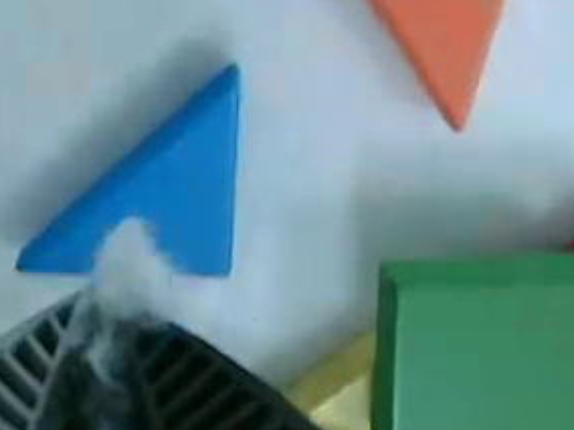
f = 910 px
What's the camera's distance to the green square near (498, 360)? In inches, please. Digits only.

5.7

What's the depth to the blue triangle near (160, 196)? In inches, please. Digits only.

5.4

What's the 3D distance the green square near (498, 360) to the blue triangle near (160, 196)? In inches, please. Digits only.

2.2

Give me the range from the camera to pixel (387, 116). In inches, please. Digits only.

5.6

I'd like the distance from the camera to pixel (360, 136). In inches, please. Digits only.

5.7

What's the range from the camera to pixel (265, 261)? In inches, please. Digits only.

6.0

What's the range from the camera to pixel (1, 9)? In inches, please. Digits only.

5.0

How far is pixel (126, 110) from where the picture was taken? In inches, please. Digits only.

5.4

